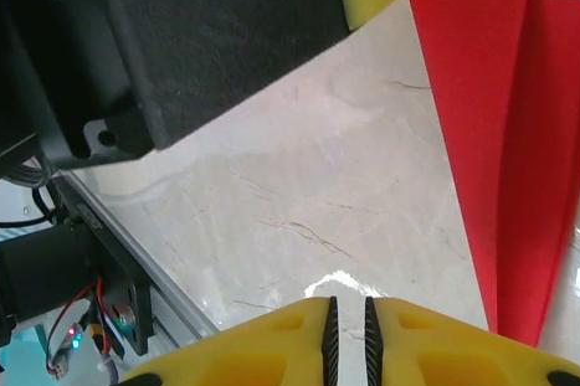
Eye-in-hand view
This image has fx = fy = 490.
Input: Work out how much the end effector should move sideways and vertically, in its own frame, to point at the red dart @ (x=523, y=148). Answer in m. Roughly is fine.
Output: Move the gripper 0.04 m right and 0.02 m up.
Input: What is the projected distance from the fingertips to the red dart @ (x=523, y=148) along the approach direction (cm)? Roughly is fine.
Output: Approximately 3 cm.
